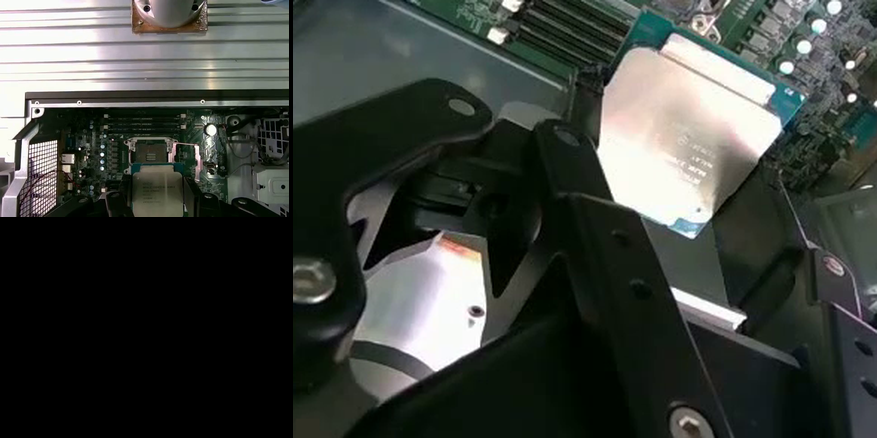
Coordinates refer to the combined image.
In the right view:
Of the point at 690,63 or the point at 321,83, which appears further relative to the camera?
the point at 321,83

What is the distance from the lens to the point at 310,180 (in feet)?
0.26

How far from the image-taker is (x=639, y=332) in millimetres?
74

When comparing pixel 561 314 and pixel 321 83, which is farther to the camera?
pixel 321 83

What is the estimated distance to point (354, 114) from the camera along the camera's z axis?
0.09 metres

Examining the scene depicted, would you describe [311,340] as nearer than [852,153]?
Yes

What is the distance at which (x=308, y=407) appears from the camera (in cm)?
6.7

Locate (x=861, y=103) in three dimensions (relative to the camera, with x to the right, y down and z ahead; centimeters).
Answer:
(16.5, -6.9, 33.5)

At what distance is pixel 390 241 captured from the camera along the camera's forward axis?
10.7 cm

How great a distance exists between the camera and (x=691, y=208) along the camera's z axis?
0.525ft

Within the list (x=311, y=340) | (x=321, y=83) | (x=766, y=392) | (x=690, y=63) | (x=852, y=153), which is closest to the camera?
(x=311, y=340)

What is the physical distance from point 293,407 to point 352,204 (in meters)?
0.03

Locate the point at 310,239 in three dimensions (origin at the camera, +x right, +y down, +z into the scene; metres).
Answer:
(-0.033, 0.002, 0.072)

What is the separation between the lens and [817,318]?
3.85 inches

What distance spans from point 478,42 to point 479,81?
3.8cm

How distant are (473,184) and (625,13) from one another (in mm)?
234

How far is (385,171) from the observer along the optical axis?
0.09 metres

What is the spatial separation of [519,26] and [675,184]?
189mm

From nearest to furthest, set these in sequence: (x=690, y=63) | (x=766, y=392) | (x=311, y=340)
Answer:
(x=311, y=340) → (x=766, y=392) → (x=690, y=63)

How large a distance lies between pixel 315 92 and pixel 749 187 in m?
0.18

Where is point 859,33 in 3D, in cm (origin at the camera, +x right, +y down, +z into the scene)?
(15.3, -10.3, 31.1)

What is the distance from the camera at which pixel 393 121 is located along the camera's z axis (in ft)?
0.32
